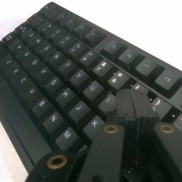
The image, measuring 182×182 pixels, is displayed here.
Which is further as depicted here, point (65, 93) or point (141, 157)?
point (65, 93)

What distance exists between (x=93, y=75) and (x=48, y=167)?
96 millimetres

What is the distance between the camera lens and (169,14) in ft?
0.554

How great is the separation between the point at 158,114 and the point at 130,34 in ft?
0.338

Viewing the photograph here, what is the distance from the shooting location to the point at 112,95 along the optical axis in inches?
4.82

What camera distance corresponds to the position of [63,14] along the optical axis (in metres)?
0.198

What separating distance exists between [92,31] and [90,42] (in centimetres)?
1.5

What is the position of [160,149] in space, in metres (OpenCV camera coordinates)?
(0.026, 0.022, 0.059)

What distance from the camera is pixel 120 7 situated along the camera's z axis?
0.658ft

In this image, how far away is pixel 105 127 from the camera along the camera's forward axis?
71 mm

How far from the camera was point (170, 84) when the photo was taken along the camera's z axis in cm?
11.0

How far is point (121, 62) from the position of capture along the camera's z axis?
135mm

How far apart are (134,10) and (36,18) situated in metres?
0.122

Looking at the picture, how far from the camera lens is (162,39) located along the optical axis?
0.154 meters

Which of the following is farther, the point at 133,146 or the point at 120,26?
the point at 120,26

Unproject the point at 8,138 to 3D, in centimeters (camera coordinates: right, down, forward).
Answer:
(-7.2, 4.2, 15.7)

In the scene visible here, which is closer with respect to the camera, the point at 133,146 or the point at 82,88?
the point at 133,146
